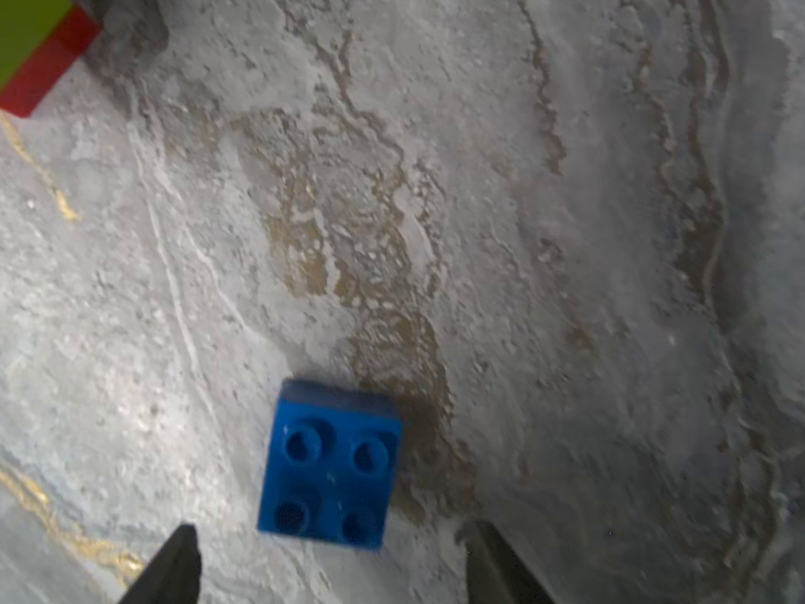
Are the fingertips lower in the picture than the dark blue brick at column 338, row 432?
yes
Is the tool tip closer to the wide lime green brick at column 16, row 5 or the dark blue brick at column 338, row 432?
dark blue brick
